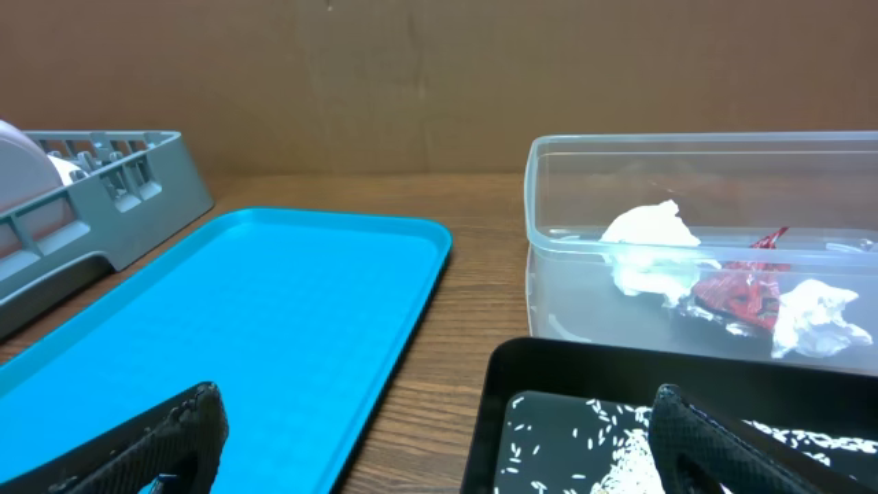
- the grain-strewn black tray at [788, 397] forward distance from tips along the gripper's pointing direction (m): 0.13
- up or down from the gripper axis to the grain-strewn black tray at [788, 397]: down
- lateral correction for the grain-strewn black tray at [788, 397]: right
